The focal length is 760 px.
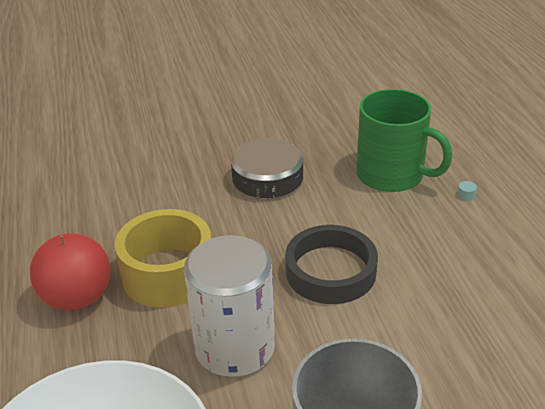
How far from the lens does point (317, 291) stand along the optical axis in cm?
73.9

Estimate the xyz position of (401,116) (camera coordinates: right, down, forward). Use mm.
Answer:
(156, -105, 909)

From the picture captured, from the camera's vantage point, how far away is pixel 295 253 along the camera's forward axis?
2.565ft

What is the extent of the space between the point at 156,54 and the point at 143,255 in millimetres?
470

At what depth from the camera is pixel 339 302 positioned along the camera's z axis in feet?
2.44

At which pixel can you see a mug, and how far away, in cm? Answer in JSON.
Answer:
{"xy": [395, 144], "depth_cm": 84.5}

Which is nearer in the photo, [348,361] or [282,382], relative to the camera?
[348,361]

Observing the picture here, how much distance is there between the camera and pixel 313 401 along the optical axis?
1.961 ft

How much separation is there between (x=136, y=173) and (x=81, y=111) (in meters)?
0.18

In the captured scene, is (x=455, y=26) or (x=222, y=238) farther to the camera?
(x=455, y=26)

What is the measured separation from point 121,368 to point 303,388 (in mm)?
160

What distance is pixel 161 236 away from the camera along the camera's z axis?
2.634 feet

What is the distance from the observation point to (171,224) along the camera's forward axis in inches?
31.24

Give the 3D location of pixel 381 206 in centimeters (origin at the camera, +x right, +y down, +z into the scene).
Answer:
(12.5, 0.3, 86.4)

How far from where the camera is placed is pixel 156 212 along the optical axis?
2.591 ft

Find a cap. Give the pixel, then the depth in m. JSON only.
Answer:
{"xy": [466, 191], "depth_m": 0.860}

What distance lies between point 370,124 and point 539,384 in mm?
332

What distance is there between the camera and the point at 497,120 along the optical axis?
100.3 centimetres
